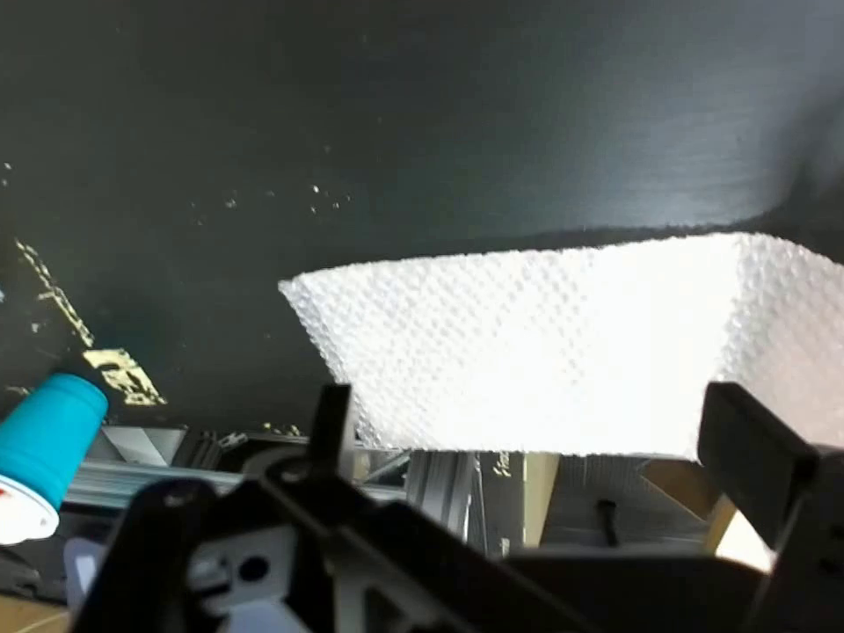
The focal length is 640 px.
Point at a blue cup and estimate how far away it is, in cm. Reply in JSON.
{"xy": [36, 448], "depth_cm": 53.9}
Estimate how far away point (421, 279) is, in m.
0.433
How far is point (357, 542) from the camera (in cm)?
8.9
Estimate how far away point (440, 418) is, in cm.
52.3
